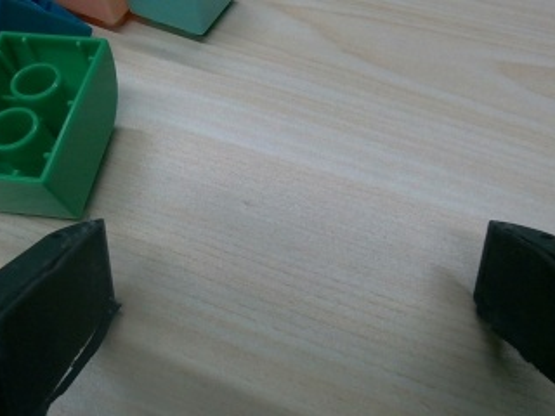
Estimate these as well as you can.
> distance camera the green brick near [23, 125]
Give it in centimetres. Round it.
10 cm.
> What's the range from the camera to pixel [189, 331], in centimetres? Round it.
9 cm.
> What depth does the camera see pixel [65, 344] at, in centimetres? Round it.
6 cm.
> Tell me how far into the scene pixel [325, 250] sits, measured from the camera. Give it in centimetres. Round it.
10 cm.
